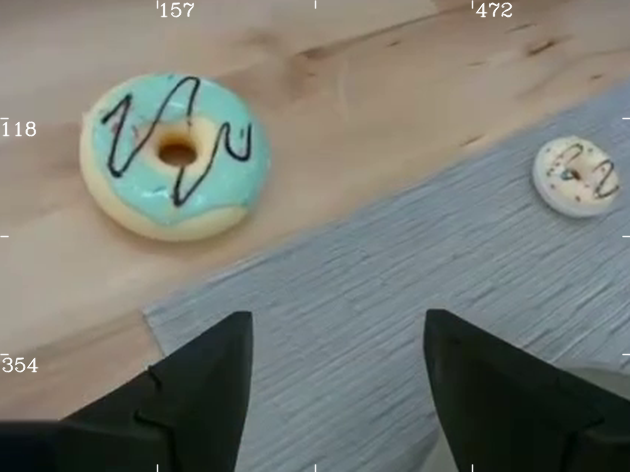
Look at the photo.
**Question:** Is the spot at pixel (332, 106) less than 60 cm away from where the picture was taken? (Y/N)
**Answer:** Y.

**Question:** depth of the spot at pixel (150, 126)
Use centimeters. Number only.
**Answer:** 21.1

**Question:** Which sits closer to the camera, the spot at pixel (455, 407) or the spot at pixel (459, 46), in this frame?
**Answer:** spot at pixel (455, 407)

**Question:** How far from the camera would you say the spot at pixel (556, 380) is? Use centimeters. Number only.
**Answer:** 7.2

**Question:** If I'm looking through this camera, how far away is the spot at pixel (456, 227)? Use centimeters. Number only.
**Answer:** 26.2

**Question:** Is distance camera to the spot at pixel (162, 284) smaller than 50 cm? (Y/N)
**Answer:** Y.

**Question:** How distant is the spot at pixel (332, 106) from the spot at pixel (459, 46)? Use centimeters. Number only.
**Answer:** 11.1

